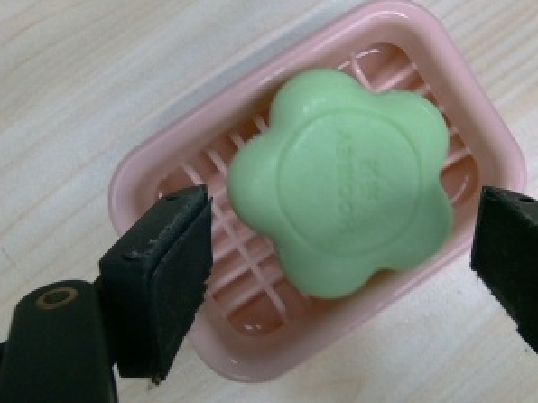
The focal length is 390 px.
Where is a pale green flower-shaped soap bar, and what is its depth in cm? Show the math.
Location: (336, 190)
Opposite edges: (279, 90), (418, 264)
Apparent size = sqrt((418 - 279)^2 + (264 - 90)^2) = 223 px
Actual size: about 6.2 cm
Depth = focal length * actual size / apparent size = 390 * 6.2 / 223 = 10.8 cm
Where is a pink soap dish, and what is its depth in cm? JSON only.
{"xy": [262, 326], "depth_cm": 13.7}
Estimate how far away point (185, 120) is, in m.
0.123
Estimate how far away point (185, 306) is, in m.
0.080
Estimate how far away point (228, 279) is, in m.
0.137
